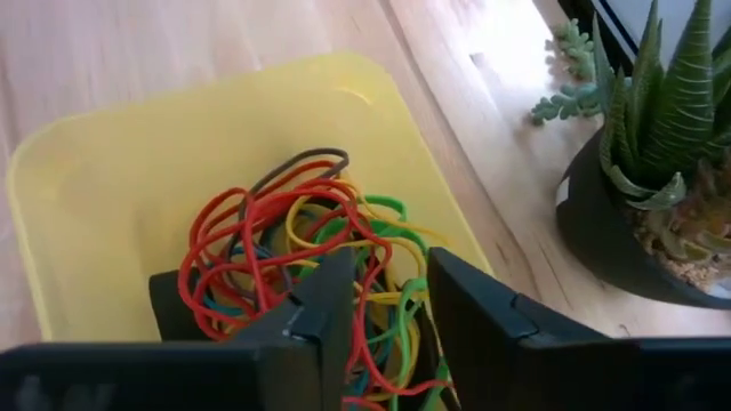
Q1. Please say distance from gripper finger tip until the yellow translucent bin located at (118,172). Tell me briefly.
A1. About 14.8 cm from the yellow translucent bin located at (118,172).

Q2. Would the tool's pointing direction hit within 4 cm of the small potted plant located at (643,201)? Write 1 for yes and 0 for no.
A2. 0

